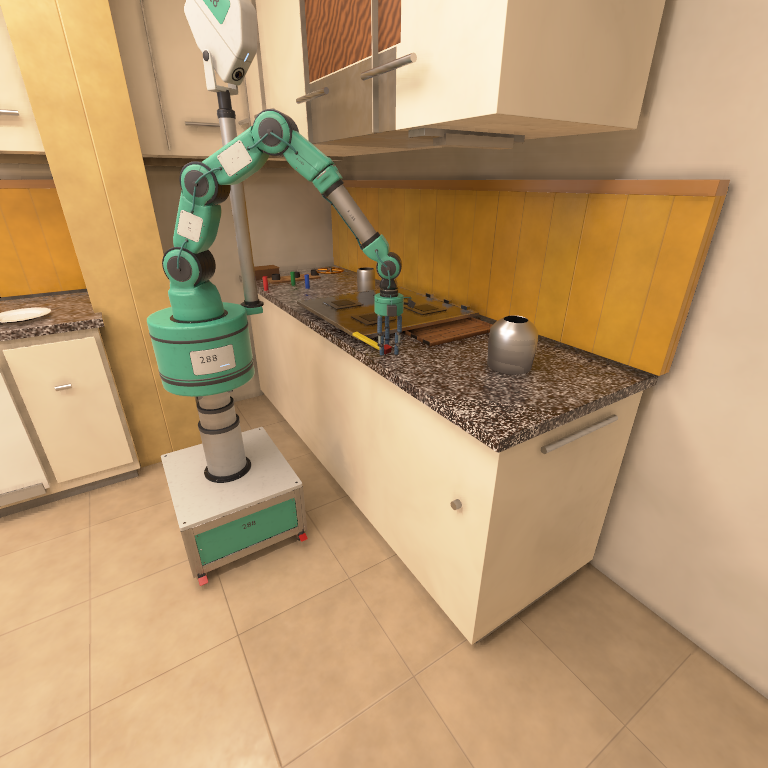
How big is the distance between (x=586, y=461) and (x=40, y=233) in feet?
9.036

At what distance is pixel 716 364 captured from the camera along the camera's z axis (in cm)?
123.2

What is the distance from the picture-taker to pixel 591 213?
1370 millimetres

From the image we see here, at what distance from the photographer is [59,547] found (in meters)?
1.868

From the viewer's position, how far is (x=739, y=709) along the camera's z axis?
1.298 meters

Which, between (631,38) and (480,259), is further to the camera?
(480,259)

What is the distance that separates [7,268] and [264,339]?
132.1cm

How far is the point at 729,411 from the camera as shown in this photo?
1232mm

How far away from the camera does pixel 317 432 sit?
2.265 metres

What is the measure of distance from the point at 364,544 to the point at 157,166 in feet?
7.545

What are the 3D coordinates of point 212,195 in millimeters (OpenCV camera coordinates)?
(-530, -582, 1301)

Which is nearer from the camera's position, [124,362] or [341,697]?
[341,697]

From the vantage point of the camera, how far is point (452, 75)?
1013 mm

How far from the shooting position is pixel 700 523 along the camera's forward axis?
1373 mm

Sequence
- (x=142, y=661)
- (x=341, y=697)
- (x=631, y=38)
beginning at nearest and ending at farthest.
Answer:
(x=631, y=38), (x=341, y=697), (x=142, y=661)

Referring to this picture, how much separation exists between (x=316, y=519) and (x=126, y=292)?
1429 mm

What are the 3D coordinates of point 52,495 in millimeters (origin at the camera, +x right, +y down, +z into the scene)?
(-1667, 561, 2119)

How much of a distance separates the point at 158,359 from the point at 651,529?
1.873 metres

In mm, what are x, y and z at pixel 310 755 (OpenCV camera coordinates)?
(-208, 1052, 1193)

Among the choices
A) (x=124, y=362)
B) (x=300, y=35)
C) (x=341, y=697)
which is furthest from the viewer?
(x=124, y=362)

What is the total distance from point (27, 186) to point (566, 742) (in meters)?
3.166

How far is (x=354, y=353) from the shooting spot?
5.218 feet

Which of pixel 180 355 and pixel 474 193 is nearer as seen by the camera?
pixel 180 355
